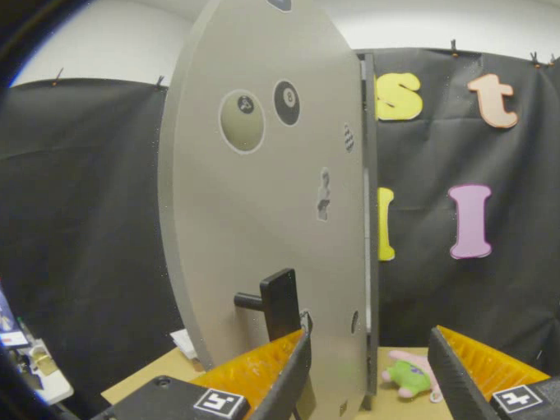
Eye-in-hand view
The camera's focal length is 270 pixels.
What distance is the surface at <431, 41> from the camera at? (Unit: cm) approx. 81.2cm
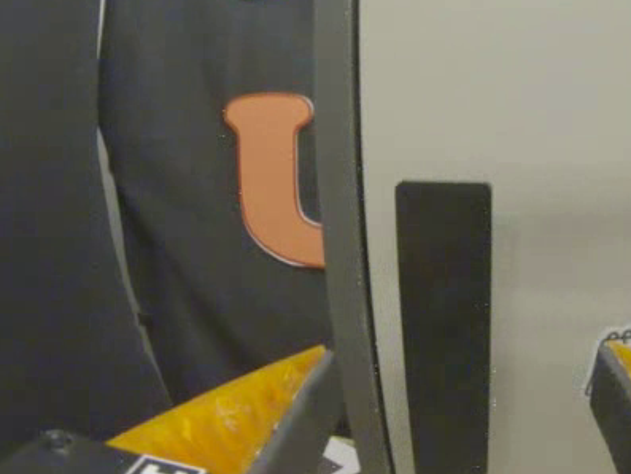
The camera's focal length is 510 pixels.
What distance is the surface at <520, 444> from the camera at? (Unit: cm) approx. 21.5cm
